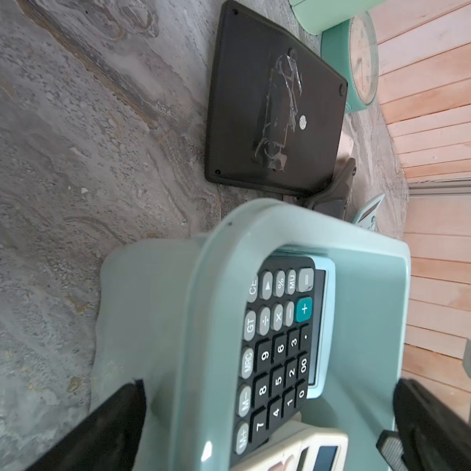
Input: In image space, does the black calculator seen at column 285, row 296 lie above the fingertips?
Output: Yes.
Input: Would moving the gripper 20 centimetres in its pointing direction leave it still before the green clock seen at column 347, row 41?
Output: yes
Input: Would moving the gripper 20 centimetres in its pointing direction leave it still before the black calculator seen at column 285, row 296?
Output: no
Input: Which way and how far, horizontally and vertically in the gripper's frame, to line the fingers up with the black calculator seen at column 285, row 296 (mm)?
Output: The gripper should go 11 millimetres right and 26 millimetres down.
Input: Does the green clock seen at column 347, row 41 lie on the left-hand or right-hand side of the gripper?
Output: Looks like right.
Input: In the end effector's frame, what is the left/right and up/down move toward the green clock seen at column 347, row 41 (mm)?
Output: The sideways and vertical offset from the gripper's axis to the green clock seen at column 347, row 41 is 100 millimetres right and 148 millimetres up.
